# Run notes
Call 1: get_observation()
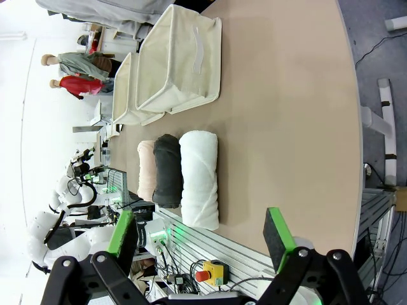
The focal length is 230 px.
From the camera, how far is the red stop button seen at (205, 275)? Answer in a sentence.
The distance between the lens and the red stop button seen at (205, 275) is 685 mm.

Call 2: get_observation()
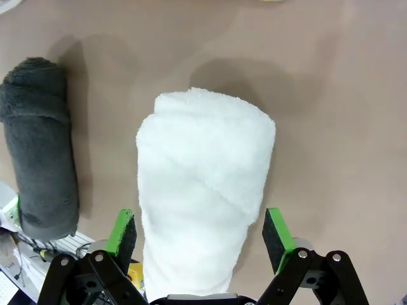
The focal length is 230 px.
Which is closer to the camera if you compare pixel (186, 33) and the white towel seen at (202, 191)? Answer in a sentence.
Looking at pixel (186, 33) and the white towel seen at (202, 191), the camera sits closer to the white towel seen at (202, 191).

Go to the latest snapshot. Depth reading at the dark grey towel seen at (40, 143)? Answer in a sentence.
In camera coordinates, the dark grey towel seen at (40, 143) has a depth of 173 mm.

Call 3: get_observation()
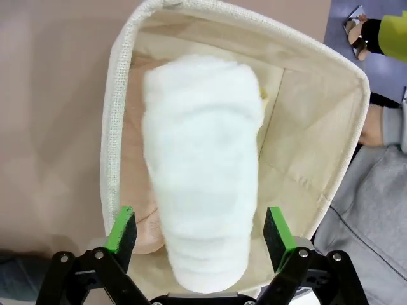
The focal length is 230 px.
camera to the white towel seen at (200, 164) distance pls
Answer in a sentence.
The distance from the camera to the white towel seen at (200, 164) is 145 mm.

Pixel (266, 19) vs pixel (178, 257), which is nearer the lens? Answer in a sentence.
Comparing pixel (266, 19) and pixel (178, 257), the smaller distance from the camera belongs to pixel (266, 19).

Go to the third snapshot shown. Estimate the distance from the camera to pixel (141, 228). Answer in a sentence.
Relative to the camera, pixel (141, 228) sits at a depth of 230 mm.

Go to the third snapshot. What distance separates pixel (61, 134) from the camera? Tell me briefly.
Pixel (61, 134) sits 229 mm from the camera.

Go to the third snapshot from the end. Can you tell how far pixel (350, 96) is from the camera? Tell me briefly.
The picture puts pixel (350, 96) at a depth of 261 mm.

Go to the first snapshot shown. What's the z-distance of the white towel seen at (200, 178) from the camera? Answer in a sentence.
The depth of the white towel seen at (200, 178) is 476 mm.

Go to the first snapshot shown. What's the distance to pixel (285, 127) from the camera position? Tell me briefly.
The distance from the camera to pixel (285, 127) is 362 mm.

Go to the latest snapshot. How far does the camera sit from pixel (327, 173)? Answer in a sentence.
From where the picture was taken, pixel (327, 173) is about 229 mm away.

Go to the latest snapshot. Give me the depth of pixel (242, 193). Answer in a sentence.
From the look of it, pixel (242, 193) is 162 mm from the camera.

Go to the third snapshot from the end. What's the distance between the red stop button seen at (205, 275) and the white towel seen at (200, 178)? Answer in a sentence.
The distance of the red stop button seen at (205, 275) from the white towel seen at (200, 178) is about 402 mm.

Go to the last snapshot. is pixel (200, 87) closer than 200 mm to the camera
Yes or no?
Yes.

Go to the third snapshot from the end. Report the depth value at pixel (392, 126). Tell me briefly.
Pixel (392, 126) has a depth from the camera of 808 mm.

